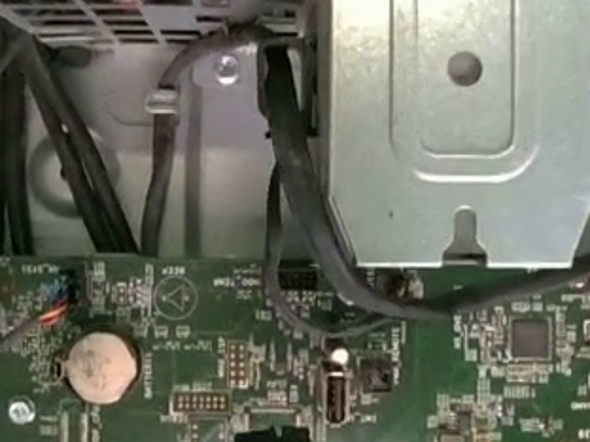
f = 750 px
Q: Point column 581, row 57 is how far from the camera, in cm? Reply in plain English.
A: Somewhere near 13.7 cm.
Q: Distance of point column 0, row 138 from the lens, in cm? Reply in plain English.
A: Depth: 22.3 cm.
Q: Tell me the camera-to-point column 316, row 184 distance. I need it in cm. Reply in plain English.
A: Approximately 14.5 cm.
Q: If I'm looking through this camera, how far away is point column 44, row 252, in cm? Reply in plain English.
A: About 22.9 cm from the camera.
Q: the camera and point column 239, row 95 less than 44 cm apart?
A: Yes.
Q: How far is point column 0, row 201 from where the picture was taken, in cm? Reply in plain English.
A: Depth: 22.3 cm.
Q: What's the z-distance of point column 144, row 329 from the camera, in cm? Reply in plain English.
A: 21.6 cm.
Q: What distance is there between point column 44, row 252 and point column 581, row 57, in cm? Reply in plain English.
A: ~16.4 cm
